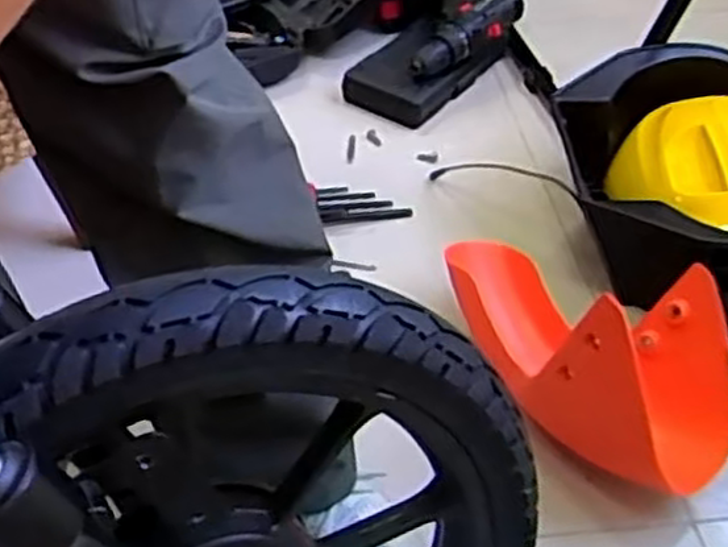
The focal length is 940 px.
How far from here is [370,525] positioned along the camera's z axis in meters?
0.540

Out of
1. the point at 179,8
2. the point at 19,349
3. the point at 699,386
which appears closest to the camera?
the point at 19,349

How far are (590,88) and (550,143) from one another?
5.25 inches

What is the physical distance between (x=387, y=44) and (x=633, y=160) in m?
0.434

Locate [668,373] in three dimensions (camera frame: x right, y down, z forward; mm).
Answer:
(252, 84, 797)

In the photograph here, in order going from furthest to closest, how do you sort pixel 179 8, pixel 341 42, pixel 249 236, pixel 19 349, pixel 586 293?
pixel 341 42 > pixel 586 293 > pixel 249 236 > pixel 179 8 > pixel 19 349

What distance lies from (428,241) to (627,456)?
14.08 inches

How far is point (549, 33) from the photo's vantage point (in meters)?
1.685

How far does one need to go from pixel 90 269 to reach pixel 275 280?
61.7cm

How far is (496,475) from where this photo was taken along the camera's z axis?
504 mm

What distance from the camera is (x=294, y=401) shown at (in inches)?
25.12

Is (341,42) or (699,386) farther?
(341,42)

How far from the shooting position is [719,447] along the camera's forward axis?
30.12 inches

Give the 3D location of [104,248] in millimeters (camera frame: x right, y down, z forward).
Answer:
(-172, -17, 613)

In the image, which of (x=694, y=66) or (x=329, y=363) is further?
(x=694, y=66)

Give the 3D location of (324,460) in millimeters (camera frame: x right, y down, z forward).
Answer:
(-20, 94, 469)

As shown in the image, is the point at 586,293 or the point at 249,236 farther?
the point at 586,293

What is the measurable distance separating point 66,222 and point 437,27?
545 millimetres

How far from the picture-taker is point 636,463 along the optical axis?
2.306 feet

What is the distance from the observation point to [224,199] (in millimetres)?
628

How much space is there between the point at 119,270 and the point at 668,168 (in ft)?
1.682

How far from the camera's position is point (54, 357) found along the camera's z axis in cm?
38.3

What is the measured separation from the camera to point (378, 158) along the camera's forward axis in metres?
1.119
